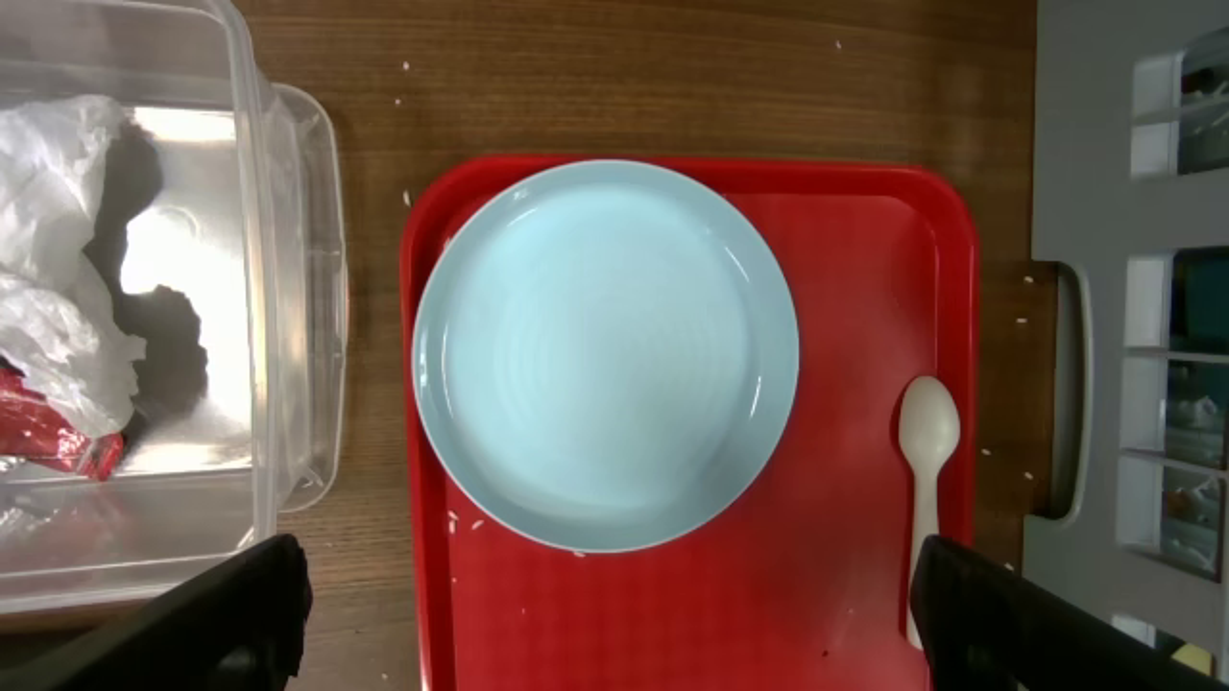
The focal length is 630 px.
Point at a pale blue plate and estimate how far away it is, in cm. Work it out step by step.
Position in the image: (605, 356)
Opposite edges: (605, 162), (605, 551)
Size in pixels = 551 - 162 = 389 px
Real size ≈ 18.6 cm
Distance = focal length × real size / size in pixels = 630 × 18.6 / 389 = 30.1 cm
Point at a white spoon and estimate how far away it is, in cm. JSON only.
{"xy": [928, 478], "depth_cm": 34.9}
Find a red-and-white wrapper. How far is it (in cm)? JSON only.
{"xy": [47, 432], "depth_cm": 24.9}
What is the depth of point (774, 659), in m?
0.35
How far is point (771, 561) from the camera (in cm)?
34.2
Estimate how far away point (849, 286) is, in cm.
34.1
